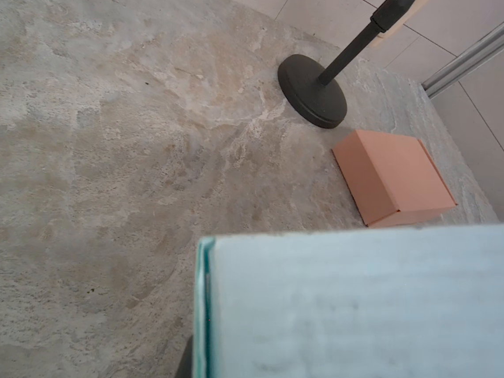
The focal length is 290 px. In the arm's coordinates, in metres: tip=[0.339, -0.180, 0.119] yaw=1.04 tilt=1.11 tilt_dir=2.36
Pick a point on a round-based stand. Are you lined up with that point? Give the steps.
Round-based stand: pixel (319, 102)
Going straight down, the gripper lands at: (209, 350)
Offset right in the picture ~ 0.209 m
Offset up in the picture ~ 0.287 m
Picture right, in the arm's axes = (cos(yaw), sin(yaw)) = (cos(1.04), sin(1.04)) = (0.506, 0.862)
Picture up, in the arm's axes = (-sin(yaw), cos(yaw)) = (-0.862, 0.506)
Move = offset right * picture right + offset up * picture up = 0.209 * (0.506, 0.862) + 0.287 * (-0.862, 0.506) = (-0.142, 0.325) m
Target = tip + move = (0.339, -0.180) + (-0.142, 0.325) = (0.197, 0.145) m
Distance to move = sqrt((-0.142)**2 + 0.325**2) = 0.355 m
Lined up (within 0.02 m)? 0.355 >= 0.02, so no
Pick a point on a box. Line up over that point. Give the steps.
Box: pixel (398, 186)
Going straight down, the gripper lands at: (209, 350)
Offset right in the picture ~ 0.278 m
Offset up in the picture ~ 0.169 m
Picture right, in the arm's axes = (cos(yaw), sin(yaw)) = (cos(1.04), sin(1.04)) = (0.506, 0.862)
Picture up, in the arm's axes = (-sin(yaw), cos(yaw)) = (-0.862, 0.506)
Move = offset right * picture right + offset up * picture up = 0.278 * (0.506, 0.862) + 0.169 * (-0.862, 0.506) = (-0.005, 0.325) m
Target = tip + move = (0.339, -0.180) + (-0.005, 0.325) = (0.334, 0.145) m
Distance to move = sqrt((-0.005)**2 + 0.325**2) = 0.325 m
Lined up to begin with (within 0.02 m)? 0.325 >= 0.02, so no
